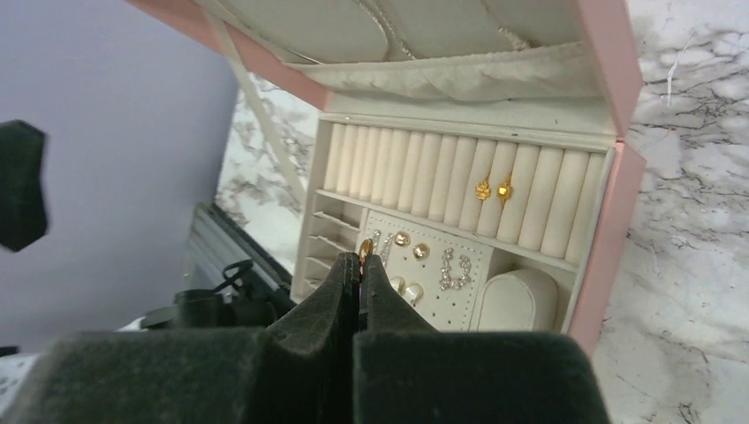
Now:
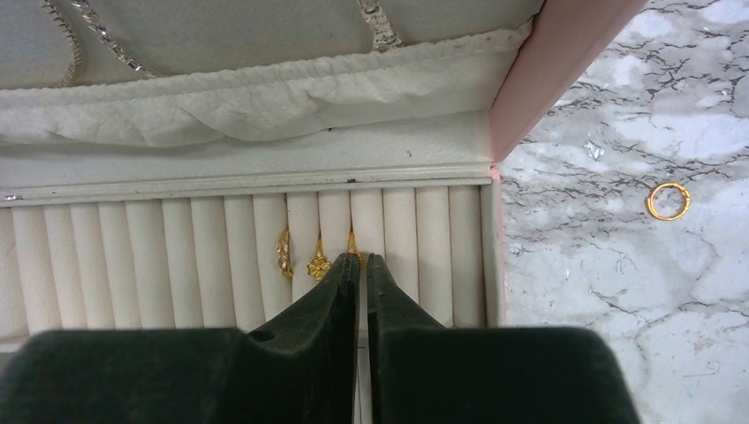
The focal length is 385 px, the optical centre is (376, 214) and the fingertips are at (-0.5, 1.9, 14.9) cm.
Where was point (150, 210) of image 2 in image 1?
[404, 136]
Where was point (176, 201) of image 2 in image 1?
[417, 133]
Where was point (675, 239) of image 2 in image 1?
out of view
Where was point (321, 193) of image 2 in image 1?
[499, 141]
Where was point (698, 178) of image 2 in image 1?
out of view
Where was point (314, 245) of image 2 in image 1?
[485, 175]
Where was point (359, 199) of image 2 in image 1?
[521, 149]
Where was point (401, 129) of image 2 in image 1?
[555, 105]
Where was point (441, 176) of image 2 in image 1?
[575, 140]
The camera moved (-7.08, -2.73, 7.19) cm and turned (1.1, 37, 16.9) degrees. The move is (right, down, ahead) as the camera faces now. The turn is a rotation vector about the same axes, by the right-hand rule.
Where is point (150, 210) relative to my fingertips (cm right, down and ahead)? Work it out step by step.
Same point in image 1: (404, 136)
Lens distortion: small
Without the rotation = (404, 136) rotated by (-1.1, -37, -16.9) degrees = (101, 165)
Disparity in x = 101 − 150 = -49 px
Pixels from centre = 101 − 376 = -275 px
Depth = (focal length × move right − pixels from centre × move ahead) / disparity = (385 × (-7.08) − (-275) × 7.19) / (-49) = (-2725.8 − (-1977.25)) / (-49) = -748.55 / (-49) = 15.3 cm
Right of the camera = (x − centre x) × depth / focal length = (150 − 376) × 15.3 / 385 = -9.0 cm
Down from the camera = (y − centre y) × depth / focal length = (210 − 214) × 15.3 / 385 = -0.2 cm
Offset = (right, down, depth) − fingertips = (-9.0, -0.2, 15.3) − (-0.5, 1.9, 14.9) = (-8.5, -2.1, 0.4) cm
Would the fingertips close on that exact spot? no
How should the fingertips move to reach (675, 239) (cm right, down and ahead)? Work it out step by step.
Same point in image 1: out of view, so can't triangulate
Depth by eye ≈ 21.1 cm
Right of the camera ≈ 16.6 cm
Down from the camera ≈ 1.4 cm
Offset = (right, down, depth) − fingertips = (16.6, 1.4, 21.1) − (-0.5, 1.9, 14.9) = (17.1, -0.5, 6.2) cm
Would the fingertips close on that exact spot? no
